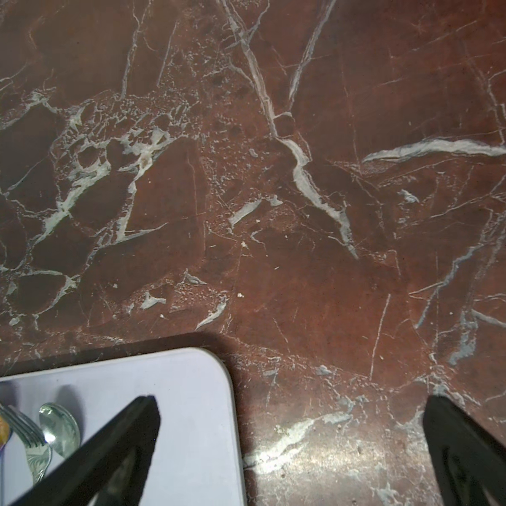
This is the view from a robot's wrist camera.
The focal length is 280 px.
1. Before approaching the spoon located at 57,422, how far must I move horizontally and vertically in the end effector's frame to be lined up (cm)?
19.5 centimetres left, then 14.0 centimetres down
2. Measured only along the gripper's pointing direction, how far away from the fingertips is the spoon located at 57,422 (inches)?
About 3.5 inches
